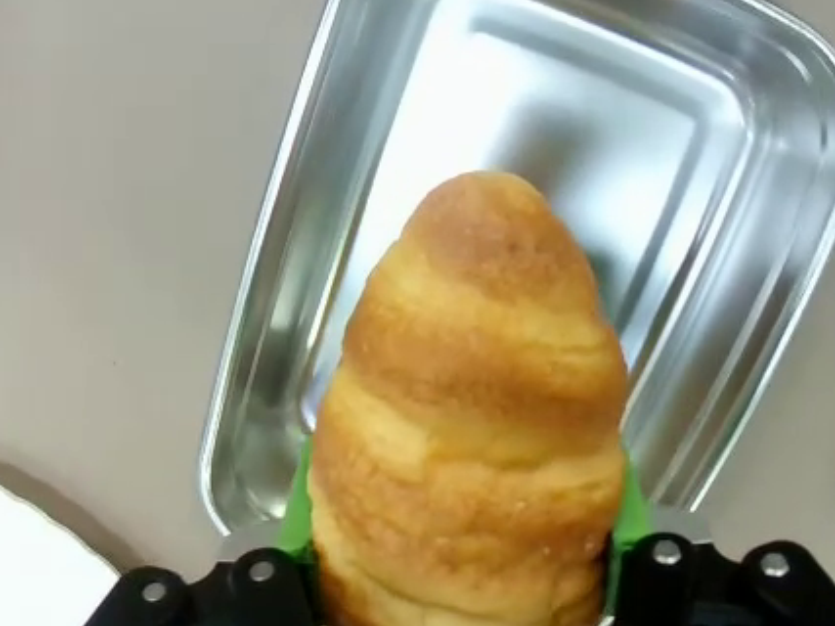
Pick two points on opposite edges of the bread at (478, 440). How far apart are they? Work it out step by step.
Actual size ≈ 5.0 cm
Edge pixels: (319, 414), (624, 465)
Apparent size = √((624 - 319)² + (465 - 414)²) = 309 px
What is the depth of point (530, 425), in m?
0.099
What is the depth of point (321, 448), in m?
0.108
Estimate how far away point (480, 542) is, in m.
0.097
